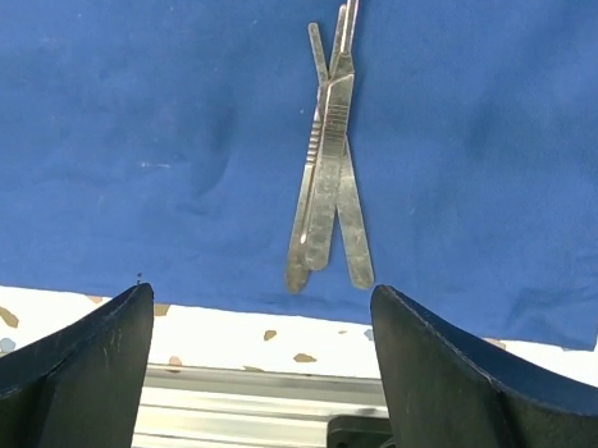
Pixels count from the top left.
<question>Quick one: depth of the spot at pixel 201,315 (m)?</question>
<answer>Roughly 0.278m</answer>
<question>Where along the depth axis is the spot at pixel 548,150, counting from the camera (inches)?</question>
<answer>Roughly 8.0in</answer>
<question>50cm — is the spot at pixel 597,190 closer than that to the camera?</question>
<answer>Yes</answer>
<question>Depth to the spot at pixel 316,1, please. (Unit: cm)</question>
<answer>Roughly 18.8cm</answer>
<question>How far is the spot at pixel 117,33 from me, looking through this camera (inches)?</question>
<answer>Roughly 7.8in</answer>
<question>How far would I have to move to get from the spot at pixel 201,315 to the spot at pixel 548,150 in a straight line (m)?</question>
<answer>Roughly 0.187m</answer>
